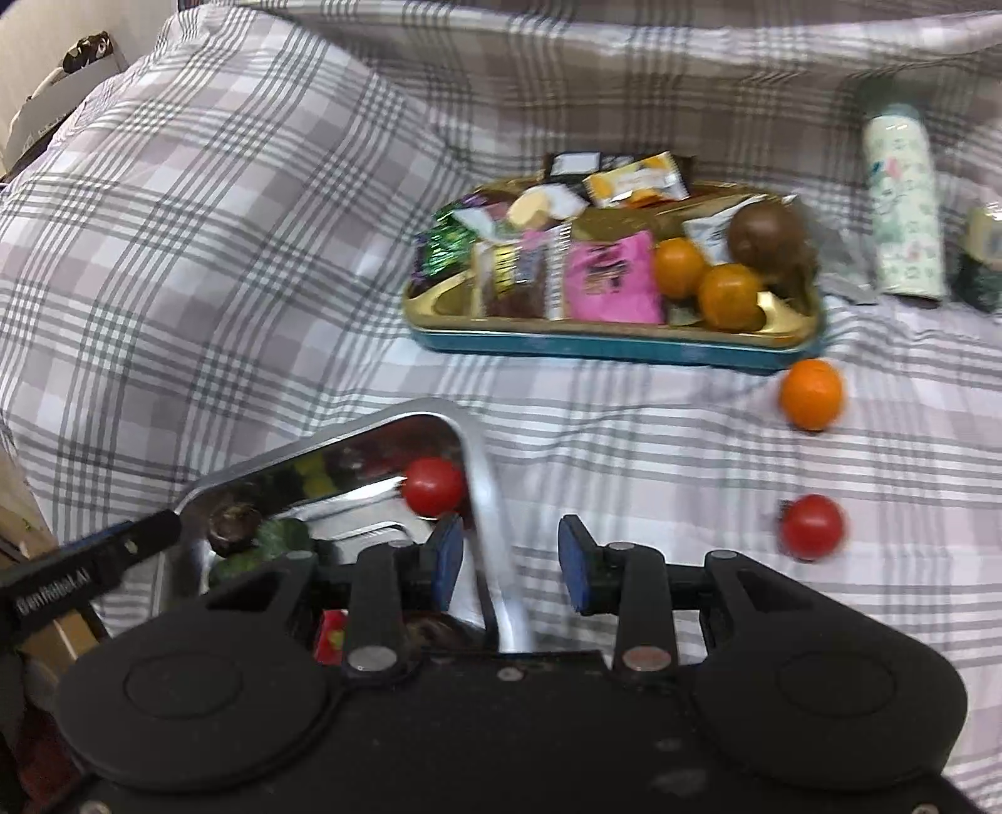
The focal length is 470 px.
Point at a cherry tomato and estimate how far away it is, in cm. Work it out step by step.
Location: (433, 490)
Edges: (430, 516), (436, 457)
Span in pixels = √((436 - 430)² + (516 - 457)²) = 59 px
True span ≈ 3.1 cm
Depth = focal length · true span / span in pixels = 470 · 3.1 / 59 = 24.7 cm
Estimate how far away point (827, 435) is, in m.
0.228
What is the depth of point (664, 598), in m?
0.072
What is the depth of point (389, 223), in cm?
37.8
